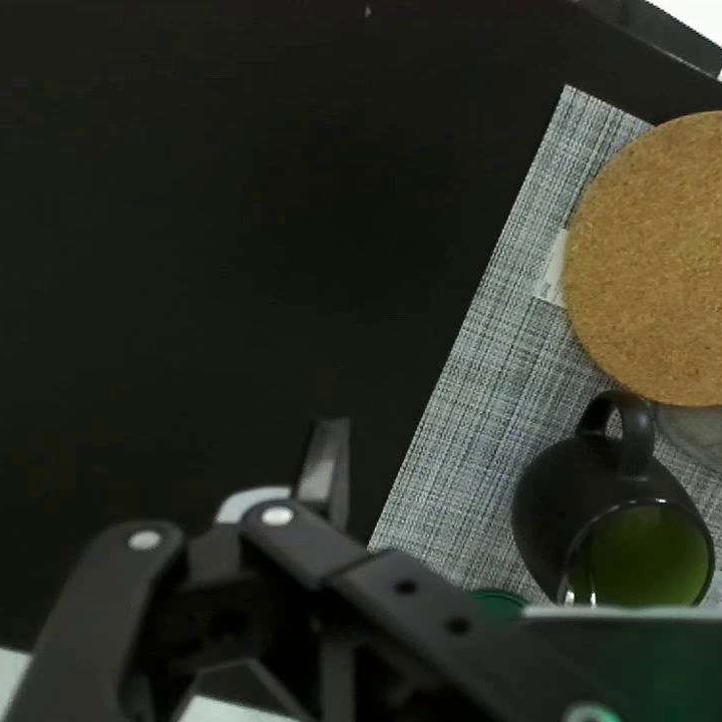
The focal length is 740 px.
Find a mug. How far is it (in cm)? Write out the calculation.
Location: (613, 539)
Opposite edges: (522, 559), (680, 483)
Apparent span = √((680 - 522)² + (559 - 483)²) = 175 px
Real span ≈ 9.8 cm
Depth = focal length × real span / apparent span = 740 × 9.8 / 175 = 41.4 cm
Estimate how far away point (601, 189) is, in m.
0.436
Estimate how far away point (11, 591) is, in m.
0.467
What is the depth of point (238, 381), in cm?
44.9
